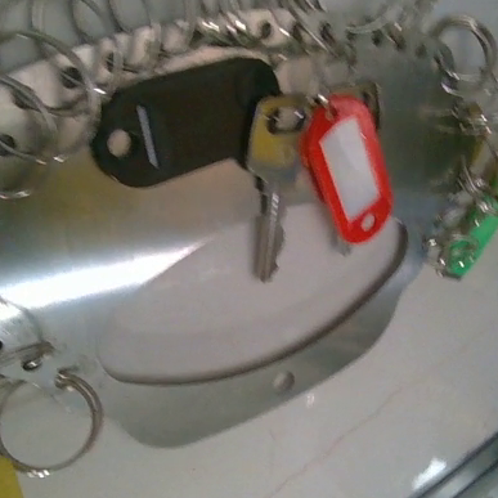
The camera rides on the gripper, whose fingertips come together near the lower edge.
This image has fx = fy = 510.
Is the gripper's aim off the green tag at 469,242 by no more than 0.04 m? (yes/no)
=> No.
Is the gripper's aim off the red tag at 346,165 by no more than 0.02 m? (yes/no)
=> No.
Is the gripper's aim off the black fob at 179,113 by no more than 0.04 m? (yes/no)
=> No.
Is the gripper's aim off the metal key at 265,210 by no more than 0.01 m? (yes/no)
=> No.
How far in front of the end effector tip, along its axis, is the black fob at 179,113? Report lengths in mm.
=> Approximately 51 mm.
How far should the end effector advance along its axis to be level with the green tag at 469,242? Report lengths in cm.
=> Approximately 12.7 cm.
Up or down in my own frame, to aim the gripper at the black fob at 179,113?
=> Up.
